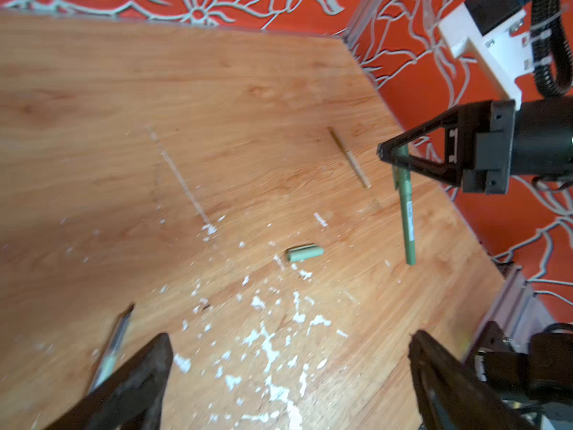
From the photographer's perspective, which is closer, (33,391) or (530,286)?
(33,391)

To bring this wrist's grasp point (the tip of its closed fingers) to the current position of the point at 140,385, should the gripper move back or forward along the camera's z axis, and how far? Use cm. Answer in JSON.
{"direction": "back", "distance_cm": 1.8}

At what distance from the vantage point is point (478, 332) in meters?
0.45

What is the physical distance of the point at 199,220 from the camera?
317mm

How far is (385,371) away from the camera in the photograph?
342 millimetres

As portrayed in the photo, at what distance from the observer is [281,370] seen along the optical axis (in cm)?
29.0

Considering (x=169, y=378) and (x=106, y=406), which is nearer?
(x=106, y=406)

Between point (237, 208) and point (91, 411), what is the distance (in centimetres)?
29.0

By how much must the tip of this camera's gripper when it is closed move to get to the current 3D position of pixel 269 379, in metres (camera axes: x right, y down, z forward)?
(-0.019, 0.127, 0.186)

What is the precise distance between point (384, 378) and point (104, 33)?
628 millimetres

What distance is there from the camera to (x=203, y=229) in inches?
12.39

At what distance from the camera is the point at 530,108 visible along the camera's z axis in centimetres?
18.3

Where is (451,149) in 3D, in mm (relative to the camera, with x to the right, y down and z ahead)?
(149, -56, 215)

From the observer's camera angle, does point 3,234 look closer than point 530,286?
Yes

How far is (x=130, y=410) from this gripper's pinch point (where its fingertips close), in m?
0.05

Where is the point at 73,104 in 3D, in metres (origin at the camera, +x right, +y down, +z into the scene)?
(-0.273, -0.133, 0.307)

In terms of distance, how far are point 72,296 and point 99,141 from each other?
17.4 centimetres

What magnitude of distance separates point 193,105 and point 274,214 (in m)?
0.21

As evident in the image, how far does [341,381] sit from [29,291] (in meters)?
0.35

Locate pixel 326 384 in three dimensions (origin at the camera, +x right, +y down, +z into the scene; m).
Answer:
(0.050, 0.195, 0.305)

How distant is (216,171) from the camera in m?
0.35

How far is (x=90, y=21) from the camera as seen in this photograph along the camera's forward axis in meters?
0.36

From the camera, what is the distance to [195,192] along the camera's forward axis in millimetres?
328

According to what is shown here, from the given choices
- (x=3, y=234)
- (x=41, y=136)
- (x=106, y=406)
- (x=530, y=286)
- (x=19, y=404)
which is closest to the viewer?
(x=106, y=406)

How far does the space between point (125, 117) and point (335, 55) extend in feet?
1.74

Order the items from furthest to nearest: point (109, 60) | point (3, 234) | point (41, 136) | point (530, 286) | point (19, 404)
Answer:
point (530, 286)
point (109, 60)
point (41, 136)
point (3, 234)
point (19, 404)

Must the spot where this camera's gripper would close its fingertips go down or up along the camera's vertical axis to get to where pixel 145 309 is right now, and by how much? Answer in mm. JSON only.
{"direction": "down", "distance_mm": 45}
